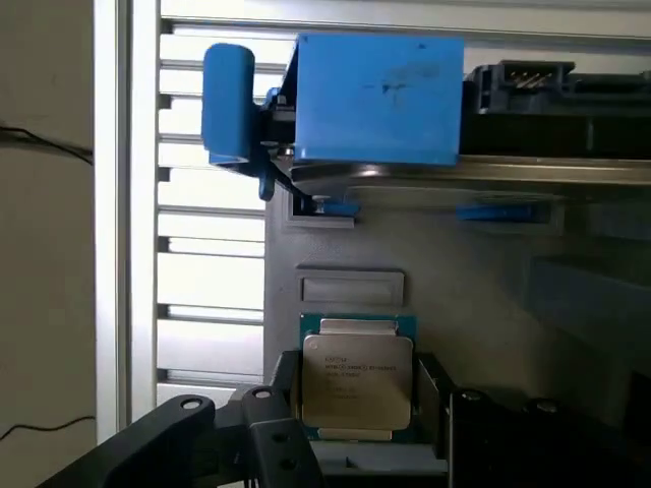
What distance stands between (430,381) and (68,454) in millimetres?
1370

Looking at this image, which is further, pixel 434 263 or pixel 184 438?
pixel 434 263

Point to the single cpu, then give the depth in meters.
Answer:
(356,379), 0.143 meters

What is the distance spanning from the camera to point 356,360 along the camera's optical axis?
143mm

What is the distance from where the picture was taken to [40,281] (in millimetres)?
1072

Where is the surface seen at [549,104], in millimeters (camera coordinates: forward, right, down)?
(65, 37, -24)

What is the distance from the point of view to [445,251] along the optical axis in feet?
0.701

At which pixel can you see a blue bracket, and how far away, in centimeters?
[375,97], 6.0 centimeters

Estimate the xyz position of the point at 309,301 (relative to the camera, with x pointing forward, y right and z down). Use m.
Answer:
(0.209, -0.008, 0.028)

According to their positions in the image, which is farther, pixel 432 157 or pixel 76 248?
pixel 76 248

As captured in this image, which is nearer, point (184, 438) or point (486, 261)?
point (184, 438)

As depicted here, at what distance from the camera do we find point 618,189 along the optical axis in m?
0.081

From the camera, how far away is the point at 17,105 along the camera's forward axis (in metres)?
1.027

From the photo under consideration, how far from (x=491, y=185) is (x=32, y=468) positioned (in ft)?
4.965

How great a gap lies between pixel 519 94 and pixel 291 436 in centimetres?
7.9

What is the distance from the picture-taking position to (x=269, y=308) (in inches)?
8.62

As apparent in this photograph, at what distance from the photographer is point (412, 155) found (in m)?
0.061

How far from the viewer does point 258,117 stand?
63mm

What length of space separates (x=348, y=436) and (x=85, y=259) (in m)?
1.116
